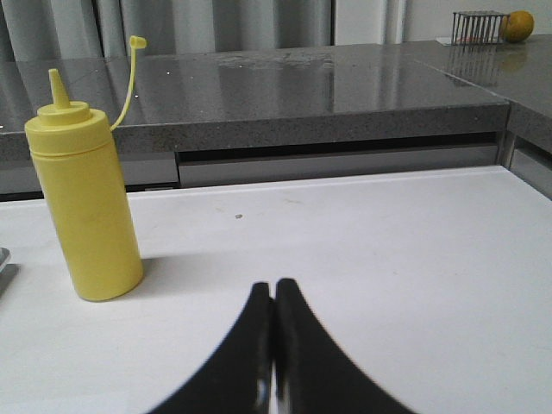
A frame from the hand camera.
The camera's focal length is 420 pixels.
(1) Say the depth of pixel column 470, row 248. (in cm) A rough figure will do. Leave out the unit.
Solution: 44
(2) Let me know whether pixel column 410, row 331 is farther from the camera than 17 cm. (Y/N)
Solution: Y
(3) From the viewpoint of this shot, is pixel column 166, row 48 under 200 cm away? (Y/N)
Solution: Y
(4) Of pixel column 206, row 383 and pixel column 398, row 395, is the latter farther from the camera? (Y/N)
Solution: Y
